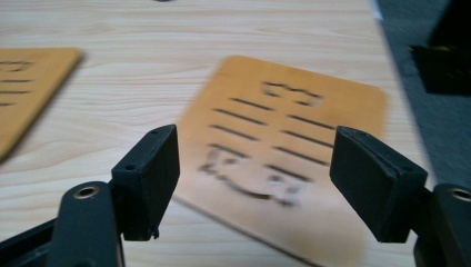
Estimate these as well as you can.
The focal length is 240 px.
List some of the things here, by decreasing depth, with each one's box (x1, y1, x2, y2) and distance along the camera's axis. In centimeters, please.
1. black object: [411, 0, 471, 96], 106.4 cm
2. orange square board: [0, 48, 80, 161], 23.1 cm
3. orange square board: [176, 57, 387, 266], 17.3 cm
4. black object: [330, 127, 471, 267], 8.3 cm
5. black object: [0, 125, 180, 267], 6.5 cm

